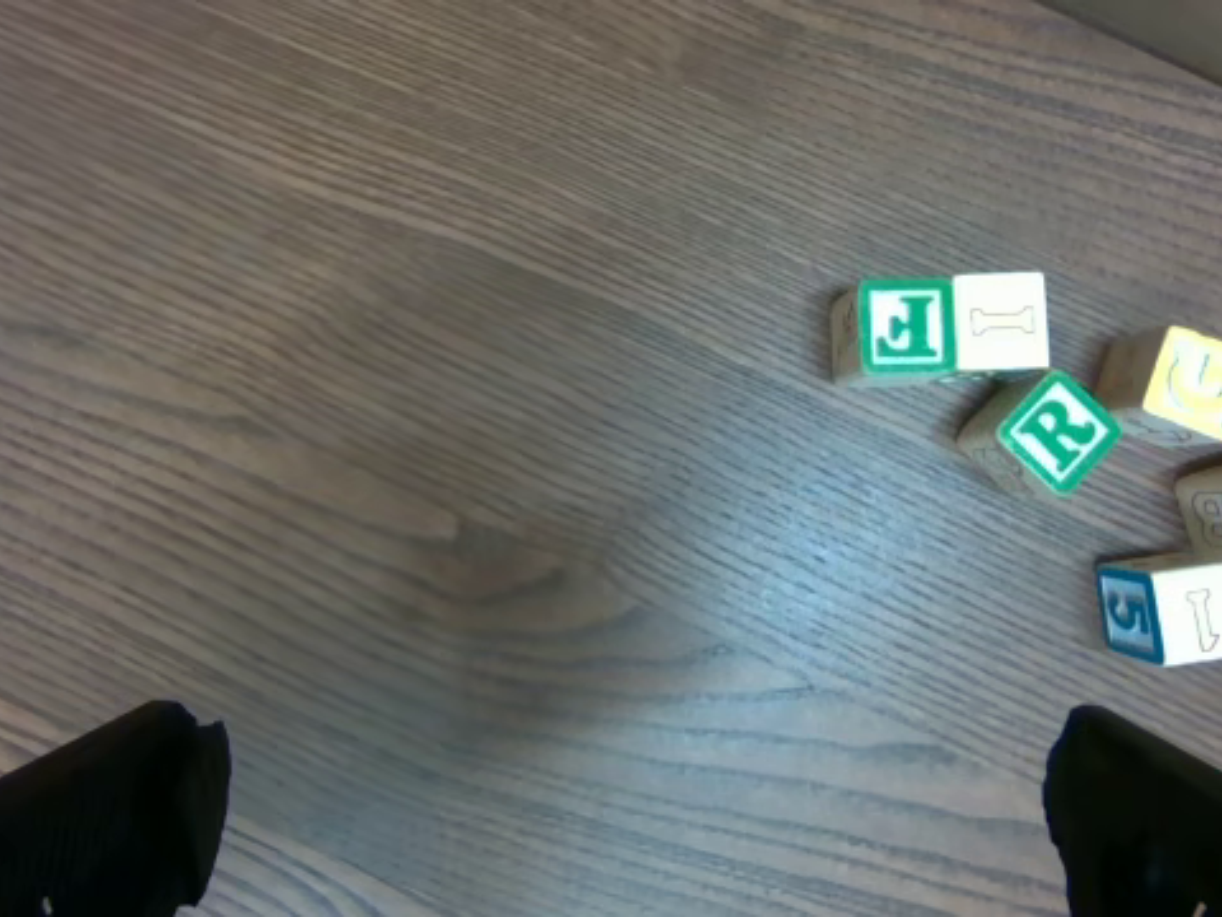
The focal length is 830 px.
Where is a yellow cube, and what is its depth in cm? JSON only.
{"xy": [1177, 378], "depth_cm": 25.8}
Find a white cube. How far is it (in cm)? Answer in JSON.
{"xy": [1177, 597], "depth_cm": 25.4}
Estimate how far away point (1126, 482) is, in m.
0.287
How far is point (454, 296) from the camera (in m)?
0.287
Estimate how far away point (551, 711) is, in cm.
28.0
